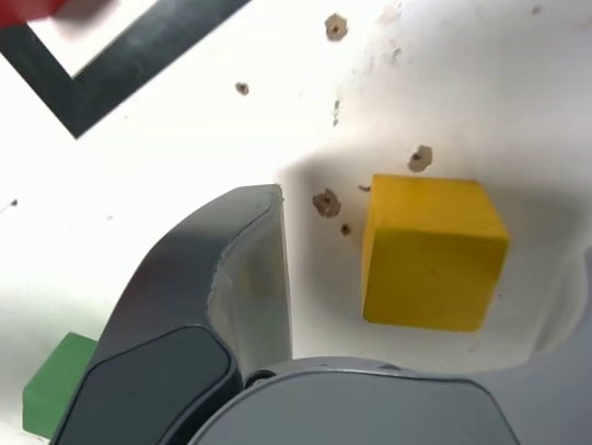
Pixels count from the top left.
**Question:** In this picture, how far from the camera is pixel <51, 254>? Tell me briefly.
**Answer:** Pixel <51, 254> lies at roughly 20.8 centimetres from the camera.

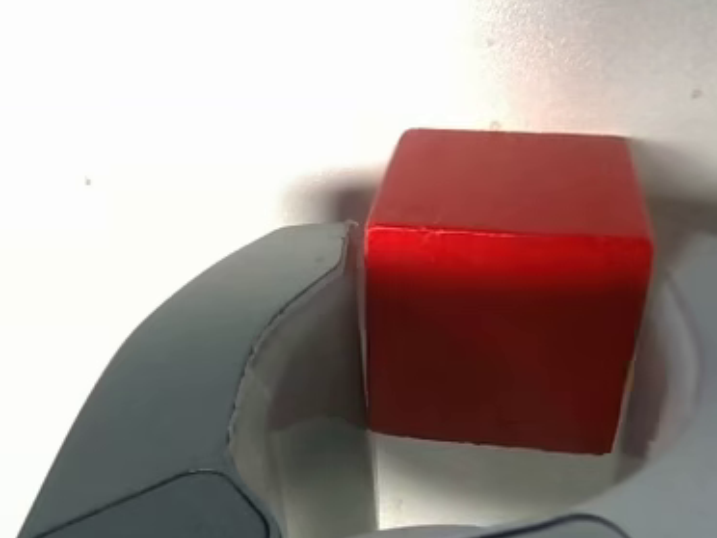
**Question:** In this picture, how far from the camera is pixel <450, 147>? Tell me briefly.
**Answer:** Pixel <450, 147> lies at roughly 12.7 centimetres from the camera.

